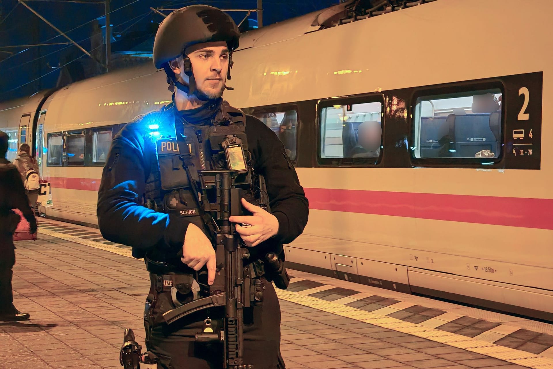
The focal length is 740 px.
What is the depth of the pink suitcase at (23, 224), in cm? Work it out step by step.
Edge pixels: (16, 209), (16, 241)
True span ≈ 34.8 cm
Span in the image = 241 − 209 = 32 px
Distance from the camera = focal length × true span / span in the image = 740 × 34.8 / 32 = 804.7 cm
